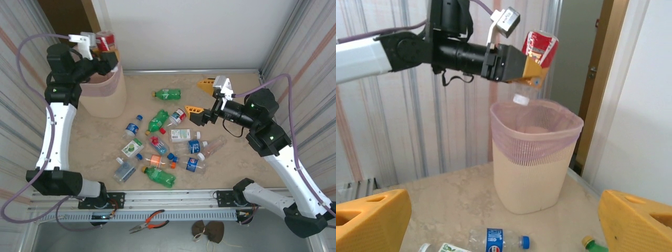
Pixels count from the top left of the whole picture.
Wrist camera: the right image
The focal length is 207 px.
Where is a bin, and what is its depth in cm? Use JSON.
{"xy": [535, 157], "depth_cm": 54.8}
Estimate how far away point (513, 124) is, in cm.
76.0
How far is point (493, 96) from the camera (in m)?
0.855
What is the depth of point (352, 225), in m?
0.062
